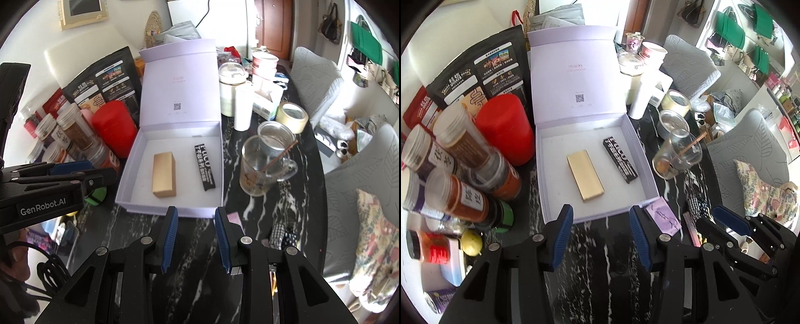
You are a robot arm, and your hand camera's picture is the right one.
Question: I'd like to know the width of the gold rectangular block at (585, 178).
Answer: ~4.5 cm

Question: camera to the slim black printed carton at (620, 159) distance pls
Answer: ~34.6 cm

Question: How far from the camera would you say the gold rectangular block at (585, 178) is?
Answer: ~29.9 cm

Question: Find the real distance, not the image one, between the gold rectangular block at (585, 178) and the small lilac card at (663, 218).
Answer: ~19.1 cm

